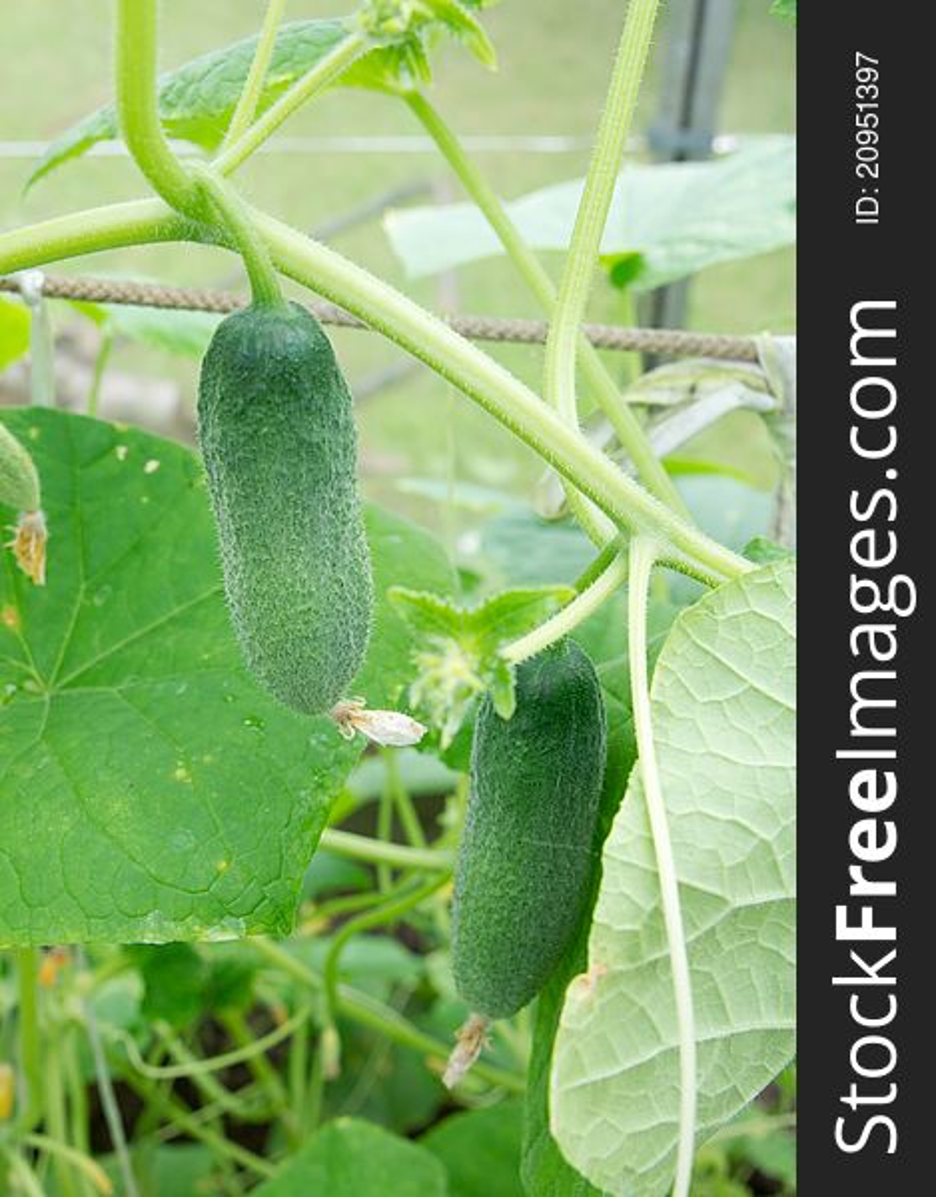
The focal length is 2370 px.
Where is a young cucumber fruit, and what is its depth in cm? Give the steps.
Location: (286, 503)
Edge pixels: (262, 308), (314, 711)
Apparent span = √((314 - 262)² + (711 - 308)²) = 406 px
Real span ≈ 9.0 cm
Distance from the camera = focal length × real span / apparent span = 2370 × 9.0 / 406 = 52.5 cm
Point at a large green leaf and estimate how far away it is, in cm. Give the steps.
Location: (290, 60)
Edge pixels: (30, 176), (473, 20)
Apparent span = √((473 - 30)² + (176 - 20)²) = 470 px
Real span ≈ 13.2 cm
Distance from the camera = focal length × real span / apparent span = 2370 × 13.2 / 470 = 66.6 cm
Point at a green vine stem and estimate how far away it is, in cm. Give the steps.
Location: (545, 300)
Edge pixels: (414, 92), (681, 511)
Apparent span = √((681 - 414)² + (511 - 92)²) = 497 px
Real span ≈ 14.2 cm
Distance from the camera = focal length × real span / apparent span = 2370 × 14.2 / 497 = 67.7 cm
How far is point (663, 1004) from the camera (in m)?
0.528
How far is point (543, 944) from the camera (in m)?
0.565
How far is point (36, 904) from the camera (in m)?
0.593
